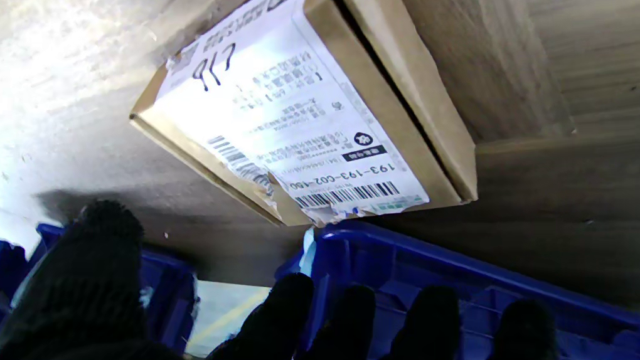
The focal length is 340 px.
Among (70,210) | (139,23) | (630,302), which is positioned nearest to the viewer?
(139,23)

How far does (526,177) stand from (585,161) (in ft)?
0.08

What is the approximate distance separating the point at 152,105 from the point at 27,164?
241 millimetres

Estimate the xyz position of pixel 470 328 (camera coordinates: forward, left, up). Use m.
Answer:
(0.217, -0.096, -0.095)

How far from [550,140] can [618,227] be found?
97 millimetres

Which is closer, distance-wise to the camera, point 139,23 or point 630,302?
point 139,23

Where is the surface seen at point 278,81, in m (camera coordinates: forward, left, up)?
(0.104, 0.012, 0.030)

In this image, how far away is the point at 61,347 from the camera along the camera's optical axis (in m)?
0.05

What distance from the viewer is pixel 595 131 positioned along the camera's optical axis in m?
0.14

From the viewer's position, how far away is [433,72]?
4.91 inches

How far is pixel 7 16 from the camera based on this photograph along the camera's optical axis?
15.1 centimetres

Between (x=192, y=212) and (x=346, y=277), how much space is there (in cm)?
16.4

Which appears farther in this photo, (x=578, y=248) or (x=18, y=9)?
(x=578, y=248)

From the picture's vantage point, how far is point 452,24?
0.12 metres

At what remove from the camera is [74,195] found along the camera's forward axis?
0.32 meters

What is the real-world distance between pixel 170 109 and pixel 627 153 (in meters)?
0.19

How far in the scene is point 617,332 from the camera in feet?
0.88

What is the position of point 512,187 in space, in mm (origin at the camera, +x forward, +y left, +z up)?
(184, -103, -4)

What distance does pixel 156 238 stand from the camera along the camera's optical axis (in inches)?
15.21

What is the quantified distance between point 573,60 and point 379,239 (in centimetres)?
13.5

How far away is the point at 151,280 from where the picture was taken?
1.281 feet

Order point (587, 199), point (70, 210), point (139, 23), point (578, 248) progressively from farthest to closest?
point (70, 210) > point (578, 248) > point (587, 199) > point (139, 23)

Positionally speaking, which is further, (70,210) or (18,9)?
(70,210)
